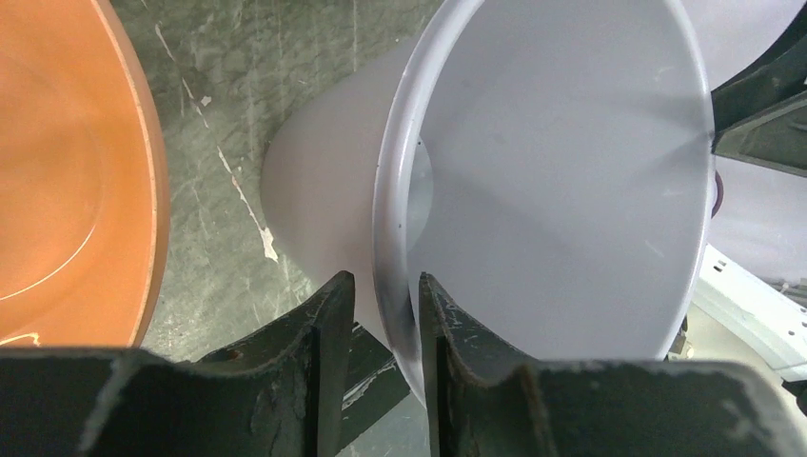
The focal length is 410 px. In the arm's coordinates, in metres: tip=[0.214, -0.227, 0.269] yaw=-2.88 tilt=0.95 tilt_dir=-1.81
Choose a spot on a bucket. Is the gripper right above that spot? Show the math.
Bucket: at (497, 166)
Going straight down, the gripper lands at: (385, 279)
Offset right in the image ≈ 0.153 m
Offset up in the image ≈ 0.051 m
Image right, in the arm's axes = (cos(yaw), sin(yaw)) = (cos(-2.88), sin(-2.88)) = (-0.966, -0.259)
Image up, in the arm's axes = (-sin(yaw), cos(yaw)) = (0.259, -0.966)
Move = offset right × image right + offset up × image up = 0.153 × (-0.966, -0.259) + 0.051 × (0.259, -0.966) = (-0.135, -0.089) m
Target = tip + move = (0.214, -0.227) + (-0.135, -0.089) = (0.079, -0.316) m
Distance to move = √((-0.135)² + (-0.089)²) = 0.162 m
Lined up (within 0.02 m)? 0.162 ≥ 0.02, so no
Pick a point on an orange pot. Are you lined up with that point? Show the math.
Orange pot: at (82, 149)
Going straight down, the gripper lands at: (385, 279)
Offset right in the image ≈ -0.104 m
Offset up in the image ≈ 0.061 m
Image right, in the arm's axes = (cos(yaw), sin(yaw)) = (cos(-2.88), sin(-2.88)) = (-0.966, -0.259)
Image up, in the arm's axes = (-sin(yaw), cos(yaw)) = (0.259, -0.966)
Move = offset right × image right + offset up × image up = -0.104 × (-0.966, -0.259) + 0.061 × (0.259, -0.966) = (0.116, -0.032) m
Target = tip + move = (0.214, -0.227) + (0.116, -0.032) = (0.330, -0.259) m
Distance to move = √(0.116² + (-0.032)²) = 0.120 m
Lined up (within 0.02 m)? 0.120 ≥ 0.02, so no
